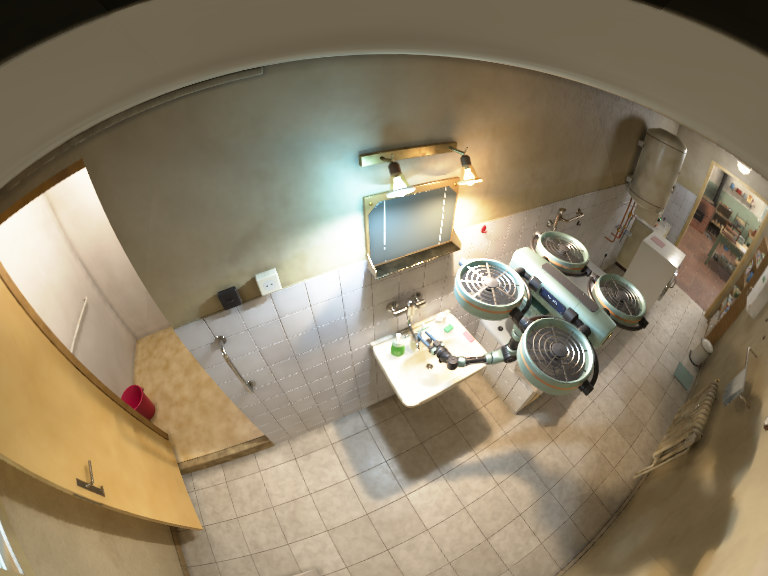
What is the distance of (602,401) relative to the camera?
7.102 ft

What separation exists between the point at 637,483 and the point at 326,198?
3125mm

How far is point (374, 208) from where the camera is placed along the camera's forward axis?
44.98 inches

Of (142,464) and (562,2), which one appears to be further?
(142,464)

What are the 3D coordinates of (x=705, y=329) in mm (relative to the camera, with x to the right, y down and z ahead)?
(4706, 607, 2589)

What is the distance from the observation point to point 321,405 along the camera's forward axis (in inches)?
76.61

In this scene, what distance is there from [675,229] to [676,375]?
229.0 cm

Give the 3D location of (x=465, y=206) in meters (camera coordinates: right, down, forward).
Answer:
(0.398, -0.398, 1.405)

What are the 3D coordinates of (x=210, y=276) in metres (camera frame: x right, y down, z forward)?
(-0.641, -0.043, 0.993)

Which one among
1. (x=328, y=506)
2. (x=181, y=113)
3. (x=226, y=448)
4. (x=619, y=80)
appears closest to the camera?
(x=619, y=80)

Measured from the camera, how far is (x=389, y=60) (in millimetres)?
798

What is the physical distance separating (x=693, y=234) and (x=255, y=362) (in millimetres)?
8952

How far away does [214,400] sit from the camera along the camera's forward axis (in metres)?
2.145

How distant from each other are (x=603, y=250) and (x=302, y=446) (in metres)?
3.790

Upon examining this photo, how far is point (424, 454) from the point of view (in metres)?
2.003

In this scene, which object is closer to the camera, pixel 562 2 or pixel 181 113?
pixel 562 2

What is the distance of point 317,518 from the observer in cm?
164.0

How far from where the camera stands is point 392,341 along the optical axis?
174.3cm

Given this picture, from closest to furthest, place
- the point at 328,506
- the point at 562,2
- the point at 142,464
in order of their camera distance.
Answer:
the point at 562,2, the point at 142,464, the point at 328,506

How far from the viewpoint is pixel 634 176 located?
6.911 ft

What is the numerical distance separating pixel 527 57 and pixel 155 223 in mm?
1050

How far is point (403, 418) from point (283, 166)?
2007mm

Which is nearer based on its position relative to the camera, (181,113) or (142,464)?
(181,113)
